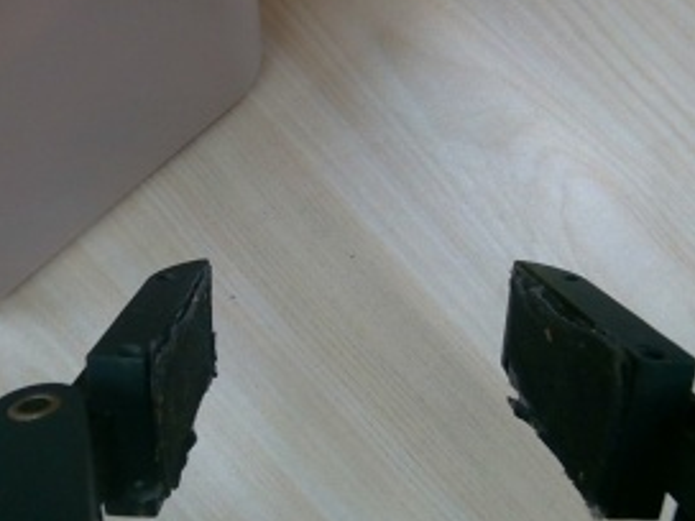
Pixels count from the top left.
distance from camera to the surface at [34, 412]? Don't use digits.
Six centimetres

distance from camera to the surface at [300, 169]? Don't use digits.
Twenty centimetres

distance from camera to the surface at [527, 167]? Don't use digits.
Twenty-one centimetres

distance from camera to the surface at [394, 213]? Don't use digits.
Twenty centimetres

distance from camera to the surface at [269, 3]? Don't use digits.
Twenty-one centimetres

